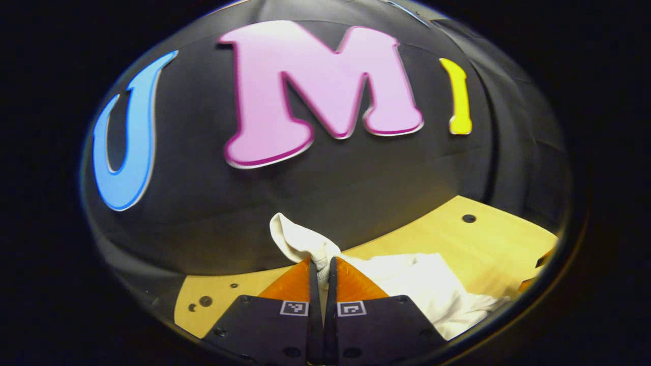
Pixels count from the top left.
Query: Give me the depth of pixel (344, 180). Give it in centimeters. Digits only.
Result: 26.2
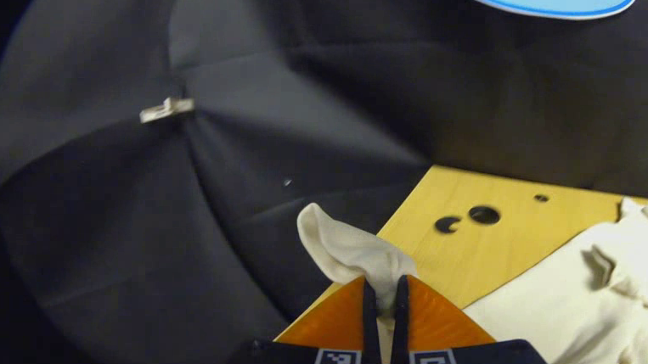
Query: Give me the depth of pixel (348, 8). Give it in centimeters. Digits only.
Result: 33.4
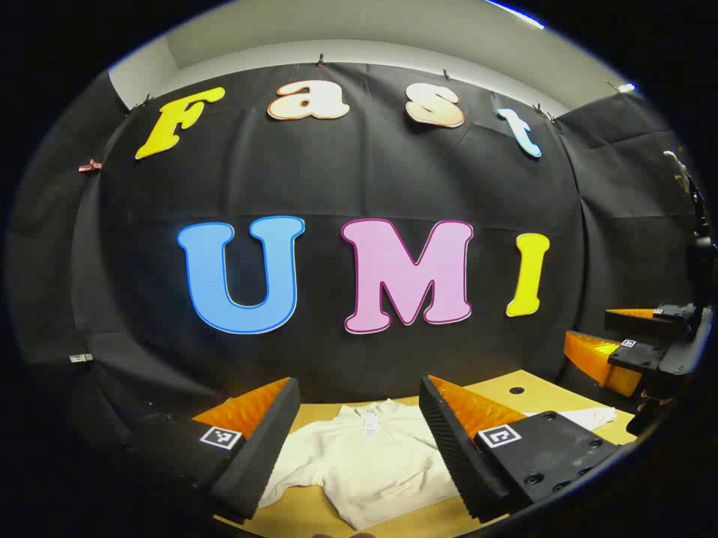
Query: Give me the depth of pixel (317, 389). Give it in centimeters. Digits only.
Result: 60.9
